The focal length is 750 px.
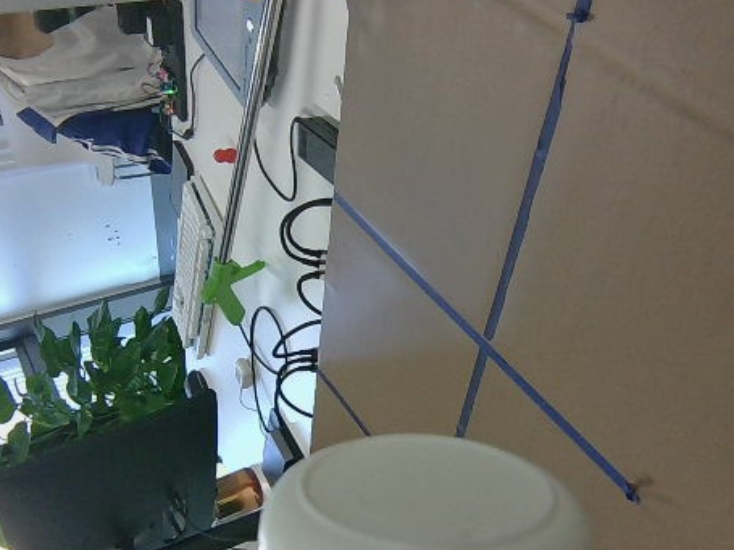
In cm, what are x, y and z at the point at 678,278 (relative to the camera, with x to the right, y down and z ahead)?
(17.2, 0.2, 41.8)

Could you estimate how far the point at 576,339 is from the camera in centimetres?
49.7

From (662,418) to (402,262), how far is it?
27.4 centimetres

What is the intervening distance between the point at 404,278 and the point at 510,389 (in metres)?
0.147

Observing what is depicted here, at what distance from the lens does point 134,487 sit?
1.081m

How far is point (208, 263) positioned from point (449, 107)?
0.845 metres

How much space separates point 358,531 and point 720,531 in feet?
1.309

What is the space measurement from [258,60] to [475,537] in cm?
82.0

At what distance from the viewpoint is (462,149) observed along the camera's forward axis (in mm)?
551

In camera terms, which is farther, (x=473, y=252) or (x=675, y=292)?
(x=473, y=252)

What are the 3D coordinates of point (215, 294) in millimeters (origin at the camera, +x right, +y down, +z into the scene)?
(-221, 28, 1089)

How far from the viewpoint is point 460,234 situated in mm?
578

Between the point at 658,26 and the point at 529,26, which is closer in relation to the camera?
the point at 658,26

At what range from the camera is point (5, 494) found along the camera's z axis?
0.943m

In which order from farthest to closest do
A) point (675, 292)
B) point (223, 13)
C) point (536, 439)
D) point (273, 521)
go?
point (223, 13), point (536, 439), point (675, 292), point (273, 521)

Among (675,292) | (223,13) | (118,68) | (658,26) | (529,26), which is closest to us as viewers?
(658,26)

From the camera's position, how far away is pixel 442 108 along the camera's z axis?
558 millimetres

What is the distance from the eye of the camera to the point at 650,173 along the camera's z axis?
16.44 inches

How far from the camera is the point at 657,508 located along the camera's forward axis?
0.472m

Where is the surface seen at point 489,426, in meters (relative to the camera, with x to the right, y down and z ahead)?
(0.100, 0.124, 0.608)

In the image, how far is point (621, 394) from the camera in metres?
0.475

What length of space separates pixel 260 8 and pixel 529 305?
1.687 ft

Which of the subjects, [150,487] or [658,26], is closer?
[658,26]
